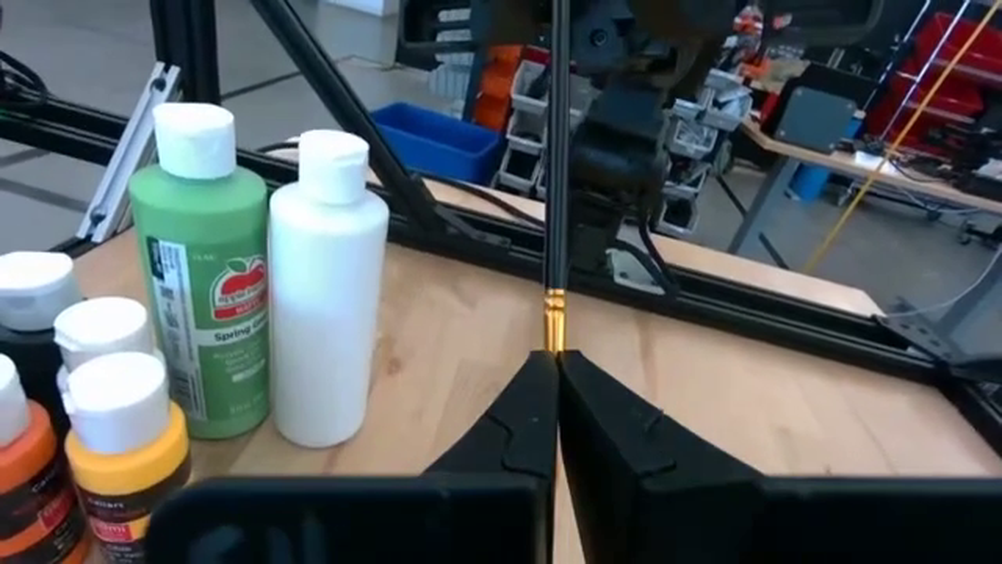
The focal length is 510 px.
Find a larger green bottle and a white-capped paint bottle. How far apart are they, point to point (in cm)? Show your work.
Larger green bottle: pixel (199, 198), depth ≈ 19.5 cm
White-capped paint bottle: pixel (329, 224), depth ≈ 20.5 cm
Gap in the image plane ≈ 4.8 cm
Depth gap = 20.5 - 19.5 = 1.0 cm
Total distance = √(gap in the image plane² + depth gap²) = √(4.8² + 1.0²) = 4.9 cm
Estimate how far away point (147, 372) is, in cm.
16.9
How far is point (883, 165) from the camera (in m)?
1.78
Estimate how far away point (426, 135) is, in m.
2.16
